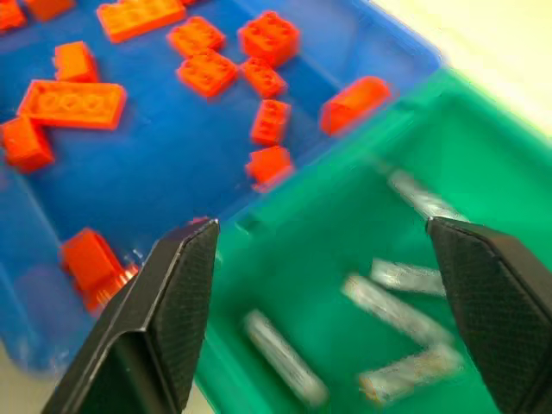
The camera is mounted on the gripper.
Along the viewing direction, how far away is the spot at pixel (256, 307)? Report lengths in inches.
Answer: 6.9 in.
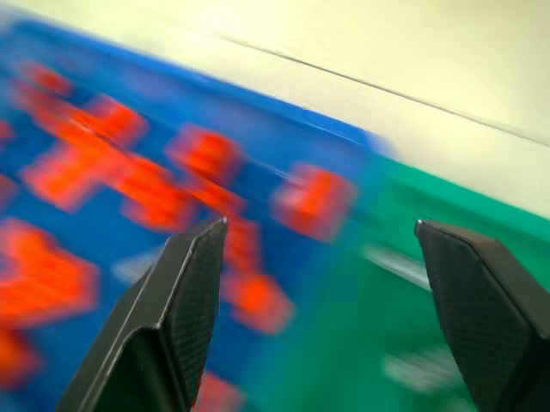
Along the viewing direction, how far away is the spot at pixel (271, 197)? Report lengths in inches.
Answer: 8.5 in.
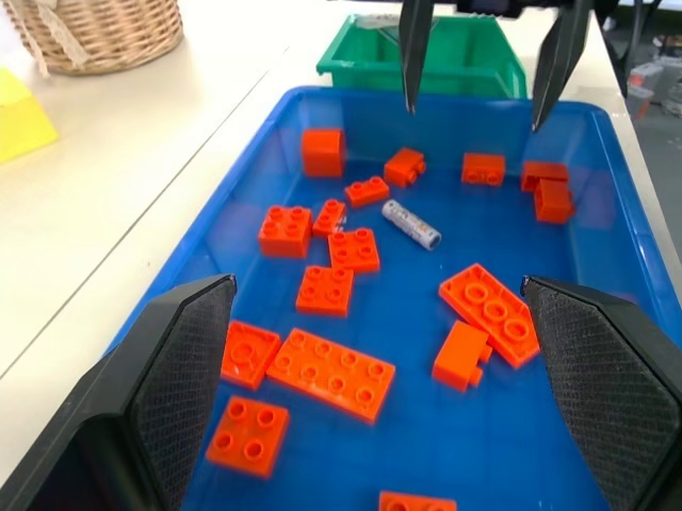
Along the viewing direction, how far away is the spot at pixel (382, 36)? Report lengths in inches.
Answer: 15.9 in.
